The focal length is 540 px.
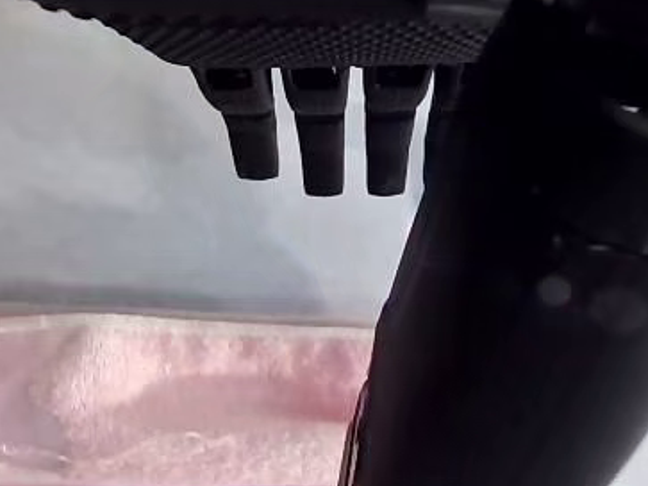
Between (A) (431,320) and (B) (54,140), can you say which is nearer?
(A) (431,320)

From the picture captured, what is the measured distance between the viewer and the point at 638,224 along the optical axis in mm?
47

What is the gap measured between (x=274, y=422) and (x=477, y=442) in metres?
0.195

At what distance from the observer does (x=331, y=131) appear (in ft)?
0.473

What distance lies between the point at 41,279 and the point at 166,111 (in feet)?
0.366

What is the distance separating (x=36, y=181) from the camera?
316mm

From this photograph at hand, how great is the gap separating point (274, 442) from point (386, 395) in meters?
0.185

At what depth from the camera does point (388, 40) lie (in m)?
0.063

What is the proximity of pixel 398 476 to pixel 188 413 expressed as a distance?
18.5cm

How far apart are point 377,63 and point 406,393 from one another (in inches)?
1.79

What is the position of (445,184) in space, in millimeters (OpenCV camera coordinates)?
(14, -7, 61)

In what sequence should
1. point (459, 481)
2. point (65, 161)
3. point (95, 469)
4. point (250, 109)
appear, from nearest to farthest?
1. point (459, 481)
2. point (250, 109)
3. point (95, 469)
4. point (65, 161)

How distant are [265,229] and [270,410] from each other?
0.107 metres

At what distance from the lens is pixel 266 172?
171 millimetres

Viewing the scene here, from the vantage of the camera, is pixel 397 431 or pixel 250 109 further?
pixel 250 109

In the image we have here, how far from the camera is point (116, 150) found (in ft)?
1.037

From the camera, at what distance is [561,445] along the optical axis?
61 millimetres

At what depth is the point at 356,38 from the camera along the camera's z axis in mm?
64

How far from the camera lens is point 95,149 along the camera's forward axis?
0.316 metres

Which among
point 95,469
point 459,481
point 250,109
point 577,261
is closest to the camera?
point 577,261

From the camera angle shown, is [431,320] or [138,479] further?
[138,479]

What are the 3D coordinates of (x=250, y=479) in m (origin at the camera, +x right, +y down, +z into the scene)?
(-0.031, 0.102, 0.244)

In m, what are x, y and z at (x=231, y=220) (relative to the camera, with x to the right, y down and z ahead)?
(-0.051, -0.013, 0.316)
